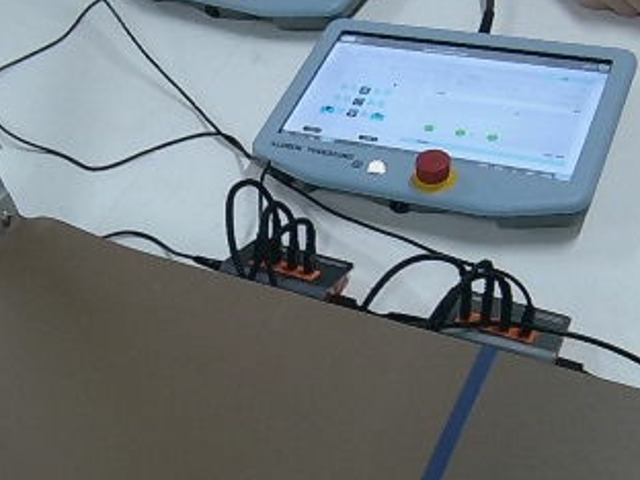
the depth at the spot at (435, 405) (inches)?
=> It's roughly 22.2 inches from the lens.
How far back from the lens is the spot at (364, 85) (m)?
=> Close to 0.908 meters.
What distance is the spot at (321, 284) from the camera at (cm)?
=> 73.8 centimeters, roughly.
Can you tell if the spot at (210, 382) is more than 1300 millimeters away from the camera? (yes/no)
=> No.
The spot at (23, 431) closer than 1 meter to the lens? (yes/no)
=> Yes.
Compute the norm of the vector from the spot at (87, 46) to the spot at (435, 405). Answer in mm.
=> Roughly 677 millimeters in a straight line.
